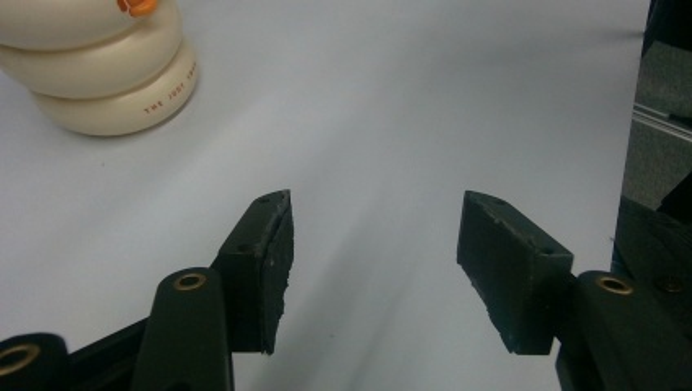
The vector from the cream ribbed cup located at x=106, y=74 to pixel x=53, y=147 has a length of 3.0 in.
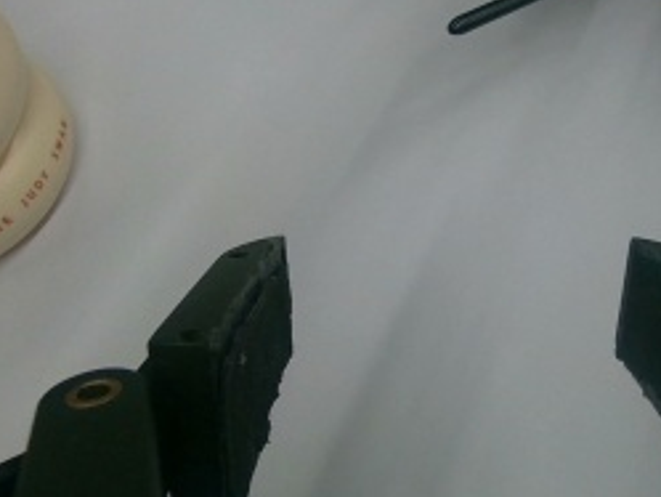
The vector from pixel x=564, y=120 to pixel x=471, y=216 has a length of 2.5 in.
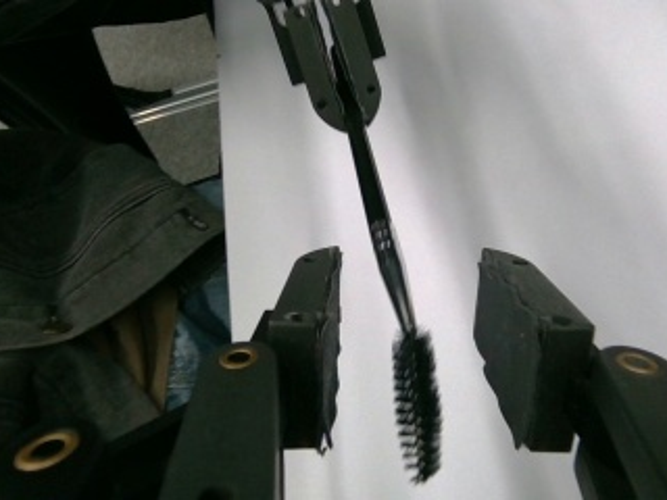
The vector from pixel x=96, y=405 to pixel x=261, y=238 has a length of 6.0 in.
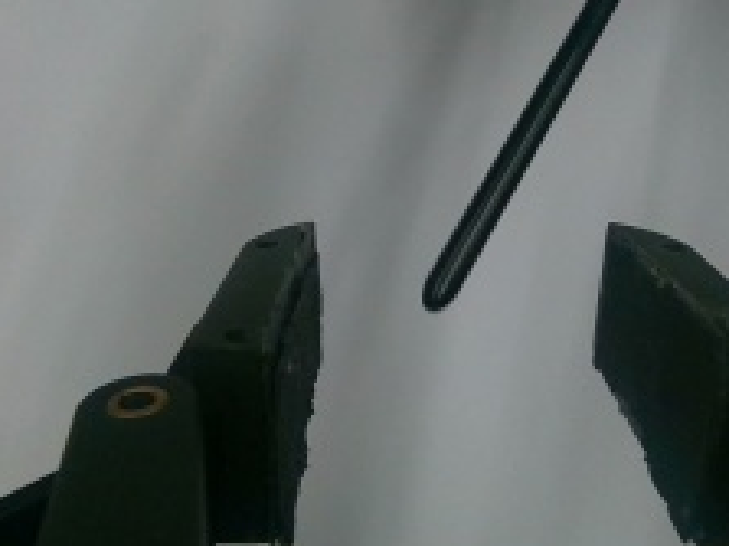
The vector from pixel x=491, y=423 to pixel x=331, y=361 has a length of 1.9 in.
